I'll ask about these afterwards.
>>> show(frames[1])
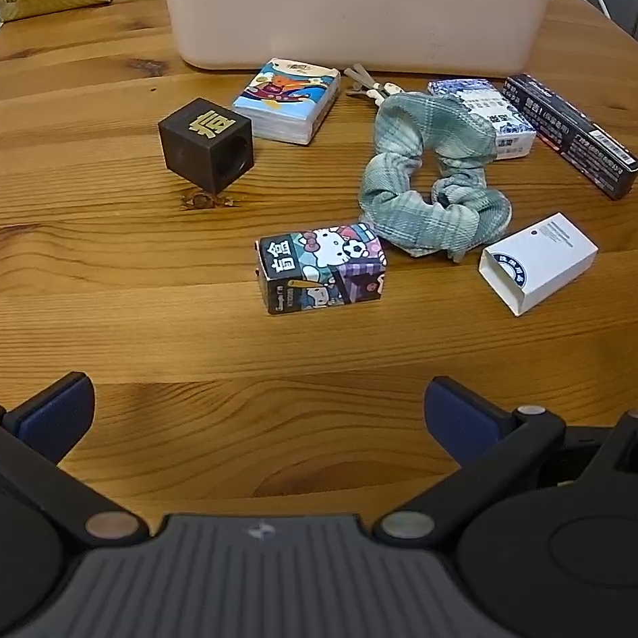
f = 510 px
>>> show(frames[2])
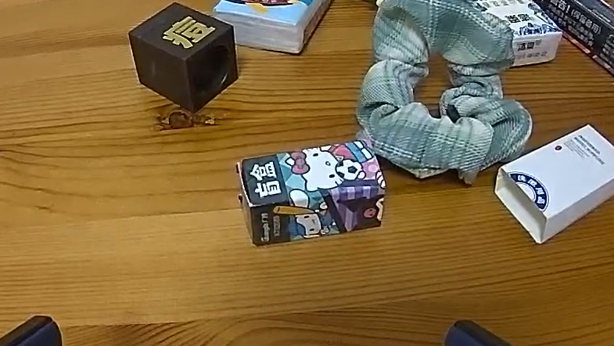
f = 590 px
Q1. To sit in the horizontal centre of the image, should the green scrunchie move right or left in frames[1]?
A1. left

